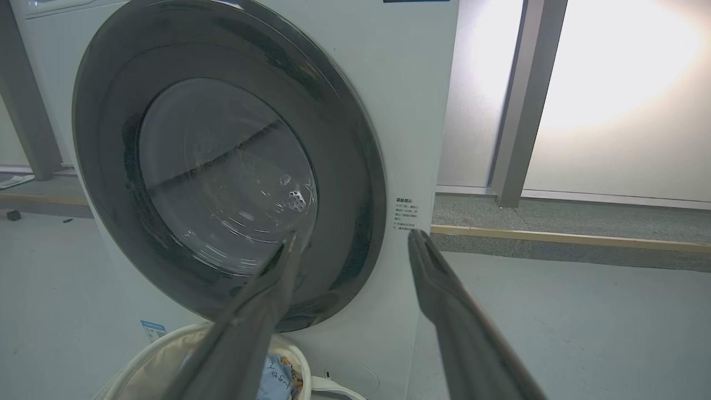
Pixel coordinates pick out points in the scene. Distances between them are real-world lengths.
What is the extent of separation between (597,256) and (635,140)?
0.609m

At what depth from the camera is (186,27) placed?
0.322 metres

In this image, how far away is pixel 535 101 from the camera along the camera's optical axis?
1.094m

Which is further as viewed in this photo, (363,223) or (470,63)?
(470,63)

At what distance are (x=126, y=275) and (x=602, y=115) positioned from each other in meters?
1.772

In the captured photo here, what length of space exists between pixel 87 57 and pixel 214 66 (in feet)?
0.601

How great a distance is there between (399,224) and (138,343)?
32.34 inches

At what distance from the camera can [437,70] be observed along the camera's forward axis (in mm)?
315

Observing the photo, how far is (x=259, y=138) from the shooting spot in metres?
0.413

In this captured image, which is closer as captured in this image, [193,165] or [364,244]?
[364,244]

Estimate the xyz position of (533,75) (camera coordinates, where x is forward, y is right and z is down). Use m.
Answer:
(1.063, 0.713, -0.488)

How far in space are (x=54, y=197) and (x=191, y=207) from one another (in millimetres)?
1708

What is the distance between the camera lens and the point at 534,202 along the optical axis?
4.301ft

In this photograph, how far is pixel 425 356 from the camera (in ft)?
2.268

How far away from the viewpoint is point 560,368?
65.5 cm

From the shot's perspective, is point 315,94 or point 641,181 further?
point 641,181

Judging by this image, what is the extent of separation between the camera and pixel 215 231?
19.83 inches

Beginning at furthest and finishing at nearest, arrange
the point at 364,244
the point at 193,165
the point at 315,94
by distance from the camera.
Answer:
the point at 193,165
the point at 364,244
the point at 315,94

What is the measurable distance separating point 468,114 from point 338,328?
1.146 metres

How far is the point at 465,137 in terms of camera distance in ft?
4.280

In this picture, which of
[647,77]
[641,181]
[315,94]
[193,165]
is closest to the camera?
[315,94]

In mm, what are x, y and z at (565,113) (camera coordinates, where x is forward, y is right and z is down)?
(1188, 943, -381)

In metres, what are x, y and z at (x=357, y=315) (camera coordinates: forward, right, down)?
(0.468, 0.006, 0.201)
